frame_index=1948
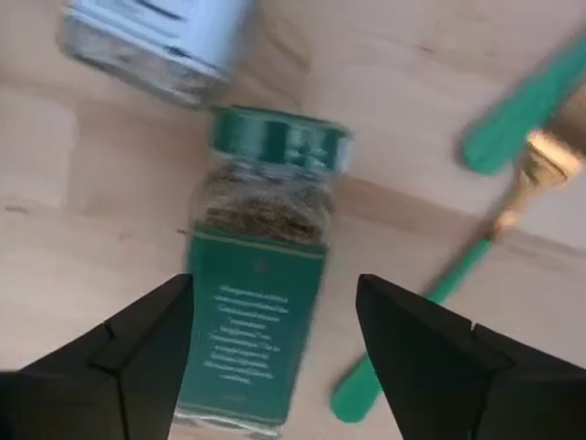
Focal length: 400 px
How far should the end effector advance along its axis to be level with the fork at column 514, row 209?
about 4.0 centimetres
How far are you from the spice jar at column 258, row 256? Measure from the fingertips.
about 1.2 centimetres
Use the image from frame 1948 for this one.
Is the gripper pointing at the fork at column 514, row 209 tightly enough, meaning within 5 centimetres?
no
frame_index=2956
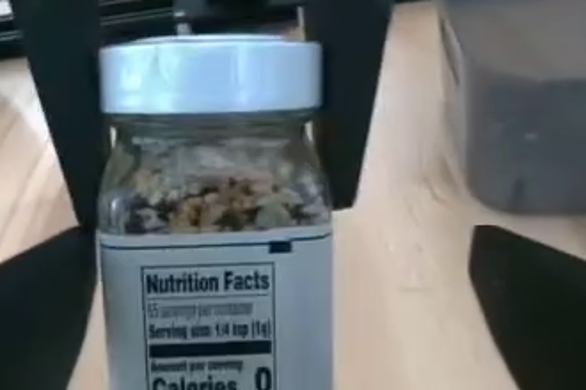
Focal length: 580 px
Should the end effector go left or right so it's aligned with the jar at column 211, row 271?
left
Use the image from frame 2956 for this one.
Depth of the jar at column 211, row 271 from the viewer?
about 9.4 centimetres
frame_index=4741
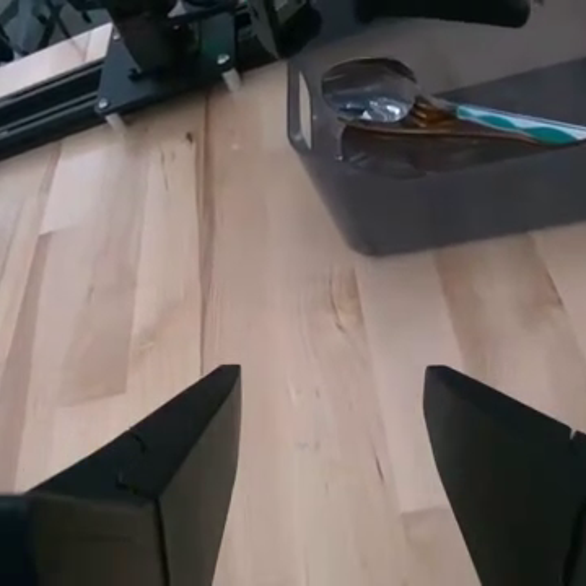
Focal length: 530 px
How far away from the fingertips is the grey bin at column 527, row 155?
about 17.1 centimetres
